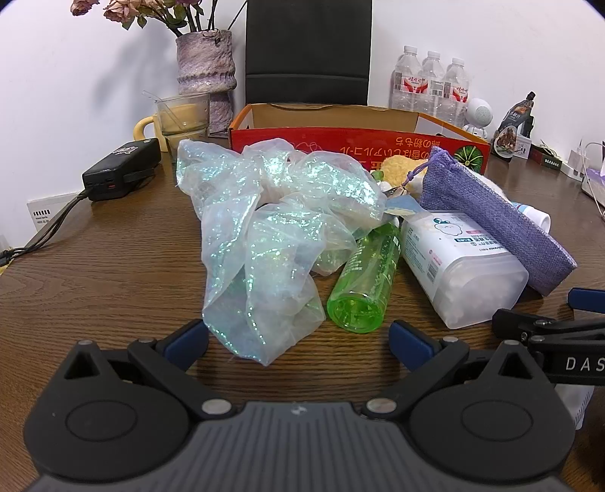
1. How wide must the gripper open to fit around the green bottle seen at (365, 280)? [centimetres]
About 3.0 cm.
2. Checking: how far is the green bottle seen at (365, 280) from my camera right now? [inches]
About 5.9 in.
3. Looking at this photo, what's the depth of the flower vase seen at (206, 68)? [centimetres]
About 46.1 cm.
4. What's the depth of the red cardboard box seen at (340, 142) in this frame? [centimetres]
About 28.3 cm.
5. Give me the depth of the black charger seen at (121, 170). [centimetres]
About 29.2 cm.
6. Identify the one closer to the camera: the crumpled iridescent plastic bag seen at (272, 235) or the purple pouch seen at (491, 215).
The crumpled iridescent plastic bag.
